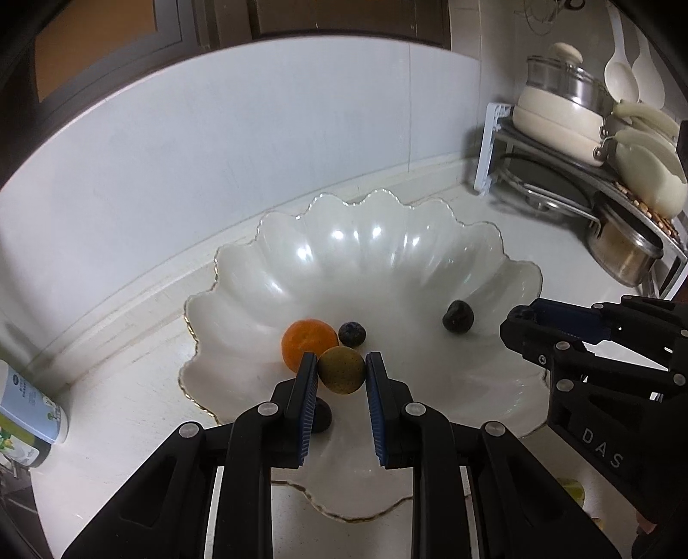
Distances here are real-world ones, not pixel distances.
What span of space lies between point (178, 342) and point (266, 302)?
4.52 inches

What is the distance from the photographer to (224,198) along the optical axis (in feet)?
0.79

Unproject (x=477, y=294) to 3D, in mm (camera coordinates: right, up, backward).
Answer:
(127, -2, -222)

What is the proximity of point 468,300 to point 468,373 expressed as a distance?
72 millimetres

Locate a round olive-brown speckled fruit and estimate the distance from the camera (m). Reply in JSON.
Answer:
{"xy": [342, 370], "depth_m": 0.110}

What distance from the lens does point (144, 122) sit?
0.14 metres

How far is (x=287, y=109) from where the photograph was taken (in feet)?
0.70

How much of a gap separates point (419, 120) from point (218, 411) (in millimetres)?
405

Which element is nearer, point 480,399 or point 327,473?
point 327,473

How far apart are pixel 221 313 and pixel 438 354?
184 mm

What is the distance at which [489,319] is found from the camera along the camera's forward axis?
205 mm

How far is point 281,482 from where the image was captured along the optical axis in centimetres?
10.7

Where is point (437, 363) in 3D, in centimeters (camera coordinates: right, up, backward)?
(7.9, -5.9, -20.3)

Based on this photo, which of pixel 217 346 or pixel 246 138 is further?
pixel 246 138

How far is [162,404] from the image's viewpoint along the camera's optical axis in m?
0.20

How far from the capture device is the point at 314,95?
0.22 metres

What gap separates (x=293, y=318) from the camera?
0.24 metres

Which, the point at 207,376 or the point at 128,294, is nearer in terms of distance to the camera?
the point at 207,376
